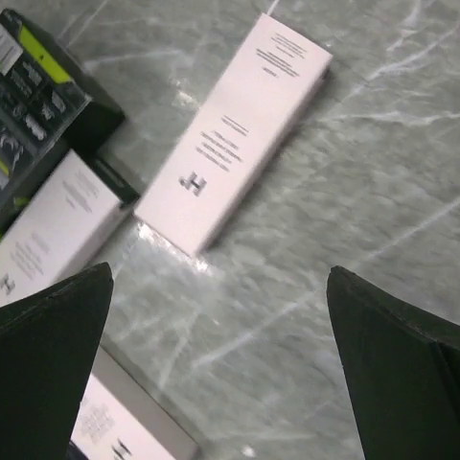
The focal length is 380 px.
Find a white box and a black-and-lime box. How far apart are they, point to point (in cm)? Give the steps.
White box: pixel (274, 74), depth ≈ 24.7 cm
Black-and-lime box: pixel (21, 103), depth ≈ 26.6 cm
Offset in the image plane ≈ 17.8 cm
Depth offset = 26.6 - 24.7 = 1.9 cm
Distance = √(offset in the image plane² + depth offset²) = √(17.8² + 1.9²) = 17.9 cm
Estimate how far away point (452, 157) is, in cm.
25.8
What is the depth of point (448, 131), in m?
0.26
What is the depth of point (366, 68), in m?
0.27
